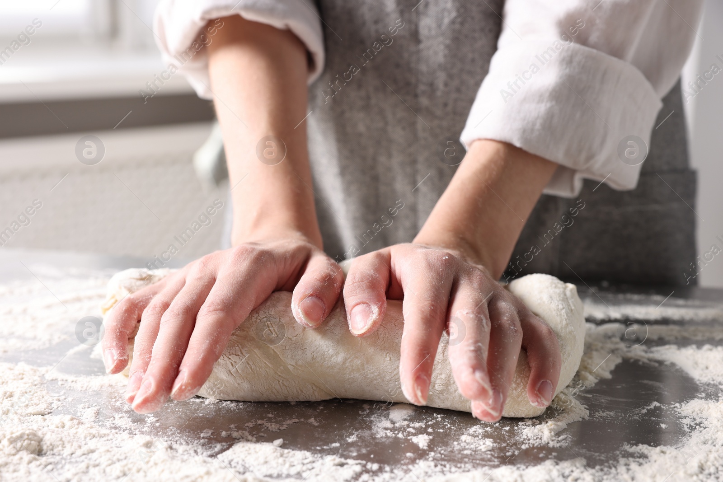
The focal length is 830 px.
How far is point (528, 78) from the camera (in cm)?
62.9
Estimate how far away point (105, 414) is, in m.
0.52
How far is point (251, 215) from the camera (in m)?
0.65
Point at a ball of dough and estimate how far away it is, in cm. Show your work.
Location: (363, 359)
Endpoints: (107, 308), (580, 348)
Apparent size = sqrt((580 - 107)**2 + (348 - 308)**2) = 475 px
True size ~ 31.0 cm
Distance = focal length * true size / apparent size = 830 * 31.0 / 475 = 54.2 cm
